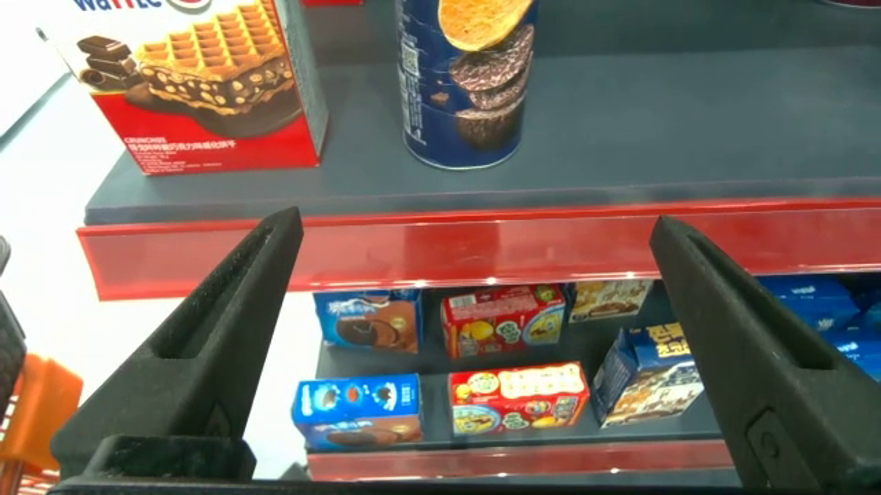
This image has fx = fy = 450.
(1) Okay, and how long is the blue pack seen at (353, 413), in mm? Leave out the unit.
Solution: 132
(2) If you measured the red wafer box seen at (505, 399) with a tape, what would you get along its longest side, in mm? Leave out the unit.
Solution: 144
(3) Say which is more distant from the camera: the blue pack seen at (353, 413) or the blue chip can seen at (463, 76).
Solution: blue pack
